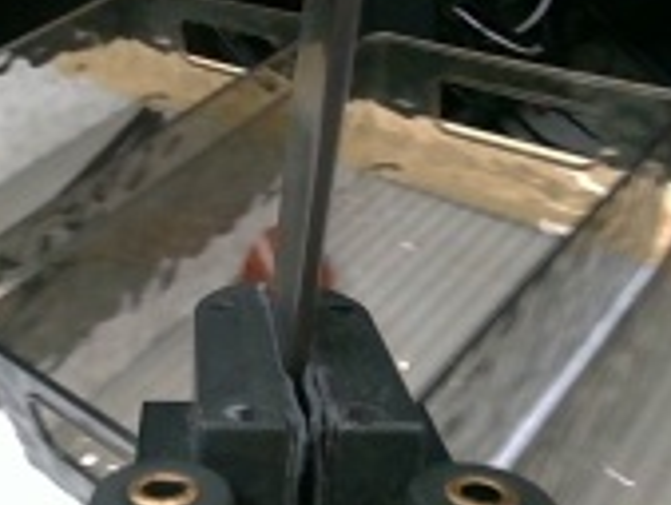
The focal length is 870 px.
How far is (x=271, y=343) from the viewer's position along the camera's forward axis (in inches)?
3.72

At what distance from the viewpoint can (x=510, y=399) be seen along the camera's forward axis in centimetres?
31.7

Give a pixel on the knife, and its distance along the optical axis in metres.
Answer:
(335, 49), 0.083 metres

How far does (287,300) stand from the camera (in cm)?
9.5

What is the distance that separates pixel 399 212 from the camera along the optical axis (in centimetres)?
45.0

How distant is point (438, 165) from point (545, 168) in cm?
5.6

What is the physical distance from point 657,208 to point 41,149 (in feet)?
1.115

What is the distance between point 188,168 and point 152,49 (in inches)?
8.52

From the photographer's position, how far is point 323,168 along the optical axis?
0.088 metres

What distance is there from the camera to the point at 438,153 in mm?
456

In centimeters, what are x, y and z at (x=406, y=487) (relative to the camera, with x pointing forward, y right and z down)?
(7.9, 0.6, 2.1)

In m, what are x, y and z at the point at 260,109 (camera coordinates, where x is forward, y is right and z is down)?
(0.435, -0.039, -0.071)

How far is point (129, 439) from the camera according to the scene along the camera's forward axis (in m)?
0.242

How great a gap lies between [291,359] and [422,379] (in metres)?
0.272

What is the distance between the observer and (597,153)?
0.407 m

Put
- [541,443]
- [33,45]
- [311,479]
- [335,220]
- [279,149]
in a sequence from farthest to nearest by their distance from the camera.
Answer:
[33,45] > [335,220] > [279,149] > [541,443] > [311,479]

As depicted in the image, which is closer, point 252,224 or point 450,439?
point 450,439

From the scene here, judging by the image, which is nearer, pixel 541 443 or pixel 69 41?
pixel 541 443
